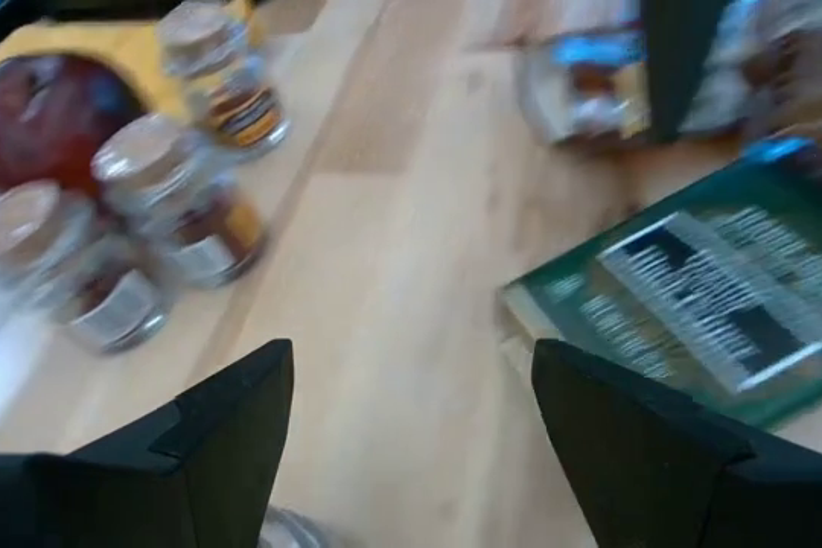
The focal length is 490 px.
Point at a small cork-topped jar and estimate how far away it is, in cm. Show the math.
Location: (72, 268)
Edge pixels: (46, 309), (103, 225)
Apparent size = √((103 − 46)² + (309 − 225)²) = 102 px
Physical size ≈ 3.3 cm
Distance from the camera = focal length × physical size ÷ apparent size = 490 × 3.3 ÷ 102 = 15.9 cm
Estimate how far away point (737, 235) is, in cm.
12.0
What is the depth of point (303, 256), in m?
0.192
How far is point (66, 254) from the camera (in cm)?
15.3
